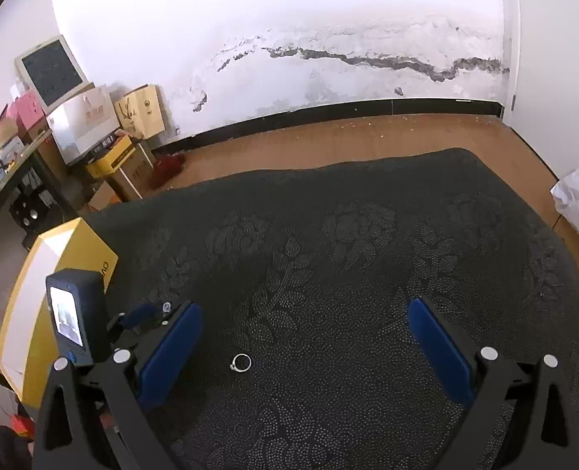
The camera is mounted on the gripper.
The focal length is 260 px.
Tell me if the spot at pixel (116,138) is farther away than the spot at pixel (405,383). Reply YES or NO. YES
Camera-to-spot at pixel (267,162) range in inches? about 50.6 inches
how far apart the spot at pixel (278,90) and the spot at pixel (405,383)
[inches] about 59.5 inches
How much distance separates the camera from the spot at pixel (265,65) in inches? about 47.2 inches
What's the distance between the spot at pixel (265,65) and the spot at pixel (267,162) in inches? about 23.1 inches
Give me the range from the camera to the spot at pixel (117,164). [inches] about 45.9 inches
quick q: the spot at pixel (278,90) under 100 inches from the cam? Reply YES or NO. YES
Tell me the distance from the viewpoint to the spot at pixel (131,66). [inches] about 44.6 inches
